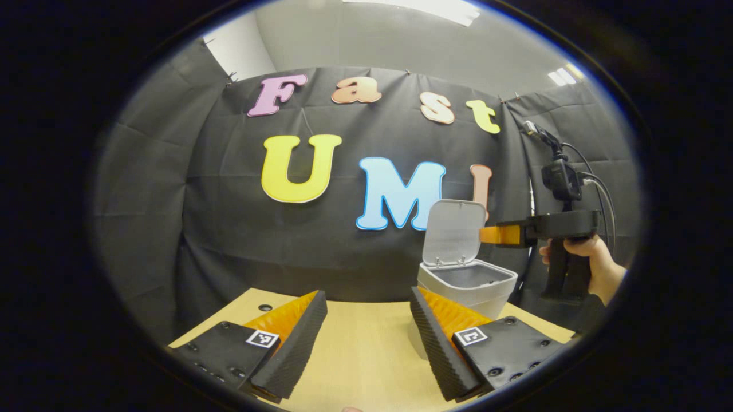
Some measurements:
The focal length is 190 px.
1. Quick one: depth of the spot at [256, 286]?
Approx. 72.2 centimeters.
2. Tell me the distance between the spot at [493, 165] and the spot at [453, 116].
Approx. 40.9 centimeters.
3. What's the distance to the spot at [453, 116] from the camera position?
Approx. 86.4 centimeters.
